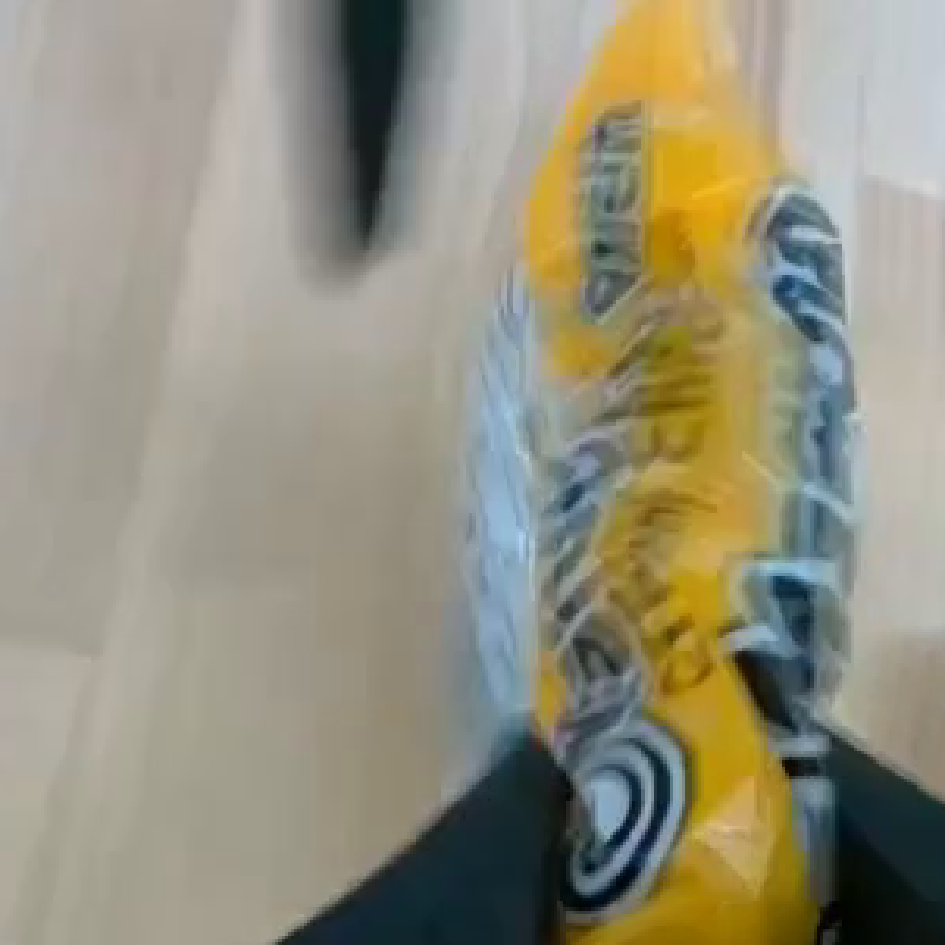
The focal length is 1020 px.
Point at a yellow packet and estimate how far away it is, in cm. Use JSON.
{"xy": [680, 264], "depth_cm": 10.7}
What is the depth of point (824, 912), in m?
0.080
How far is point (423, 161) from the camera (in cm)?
20.4
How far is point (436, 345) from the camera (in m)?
0.200
